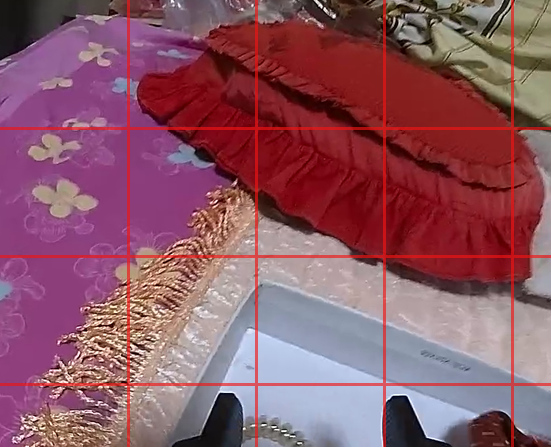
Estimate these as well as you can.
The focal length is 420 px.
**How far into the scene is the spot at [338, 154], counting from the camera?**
26.9 cm

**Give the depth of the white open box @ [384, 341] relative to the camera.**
18.9 cm

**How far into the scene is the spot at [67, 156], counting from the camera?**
29.3 cm

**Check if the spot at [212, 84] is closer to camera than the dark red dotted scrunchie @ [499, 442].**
no

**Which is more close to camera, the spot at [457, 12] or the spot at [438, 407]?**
the spot at [438, 407]

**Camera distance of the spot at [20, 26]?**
112.6 cm

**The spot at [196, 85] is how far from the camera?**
36.6 cm

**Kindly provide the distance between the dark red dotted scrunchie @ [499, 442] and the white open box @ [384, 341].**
7.4 cm

